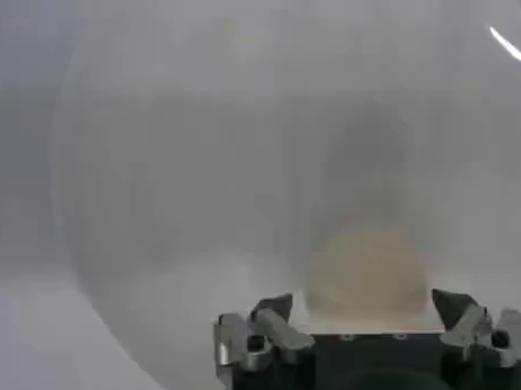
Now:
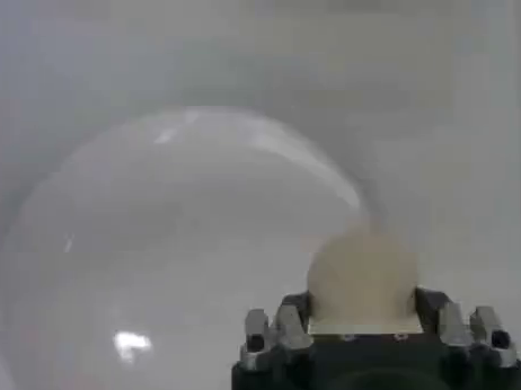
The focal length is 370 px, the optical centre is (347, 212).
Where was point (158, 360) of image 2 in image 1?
[267, 280]
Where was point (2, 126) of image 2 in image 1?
out of view
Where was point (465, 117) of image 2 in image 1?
out of view
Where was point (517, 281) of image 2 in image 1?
out of view
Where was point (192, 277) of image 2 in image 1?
[308, 166]
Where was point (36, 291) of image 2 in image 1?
[104, 172]
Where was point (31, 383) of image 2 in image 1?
[107, 300]
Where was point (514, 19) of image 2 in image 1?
out of view
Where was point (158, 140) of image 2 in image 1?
out of view
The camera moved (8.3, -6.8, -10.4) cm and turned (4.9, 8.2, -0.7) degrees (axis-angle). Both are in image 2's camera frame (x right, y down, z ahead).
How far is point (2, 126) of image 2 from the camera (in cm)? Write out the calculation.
Match in image 1: out of view, so can't triangulate
Depth ≈ 29.1 cm
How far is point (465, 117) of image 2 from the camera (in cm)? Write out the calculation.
Match in image 1: out of view, so can't triangulate
Depth ≈ 44.0 cm
